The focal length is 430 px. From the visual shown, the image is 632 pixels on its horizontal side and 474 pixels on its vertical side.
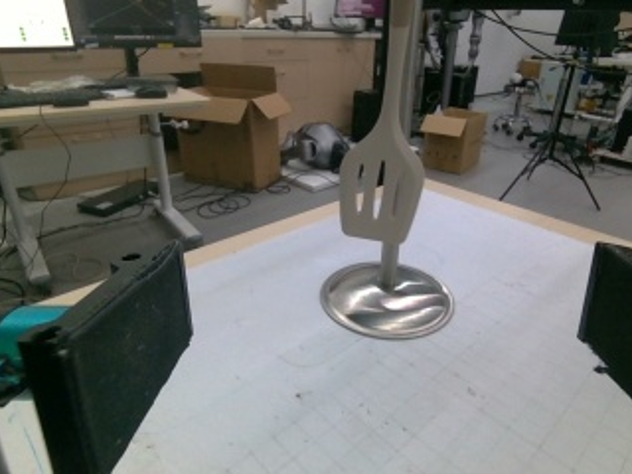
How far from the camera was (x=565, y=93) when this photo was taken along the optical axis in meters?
2.925

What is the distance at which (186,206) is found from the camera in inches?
88.94

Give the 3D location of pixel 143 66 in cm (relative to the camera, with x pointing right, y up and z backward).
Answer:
(-93.3, 92.8, -236.0)

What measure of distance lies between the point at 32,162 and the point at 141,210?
0.547m

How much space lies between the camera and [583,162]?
3.234m

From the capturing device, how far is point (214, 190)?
8.077ft

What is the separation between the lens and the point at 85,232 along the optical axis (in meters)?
1.985

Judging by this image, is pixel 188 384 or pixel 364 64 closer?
pixel 188 384

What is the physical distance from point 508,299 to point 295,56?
282.4 cm

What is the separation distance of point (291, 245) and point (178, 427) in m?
0.303

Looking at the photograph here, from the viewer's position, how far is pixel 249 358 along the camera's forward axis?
391 mm

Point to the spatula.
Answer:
[380, 194]

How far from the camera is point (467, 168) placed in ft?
9.663

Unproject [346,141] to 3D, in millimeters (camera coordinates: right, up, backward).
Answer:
(203, 625, -2783)

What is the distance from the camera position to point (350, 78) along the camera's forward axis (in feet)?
11.000

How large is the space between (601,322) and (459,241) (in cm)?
53.5

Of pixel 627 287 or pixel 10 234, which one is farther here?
pixel 10 234

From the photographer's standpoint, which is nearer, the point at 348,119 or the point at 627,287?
the point at 627,287
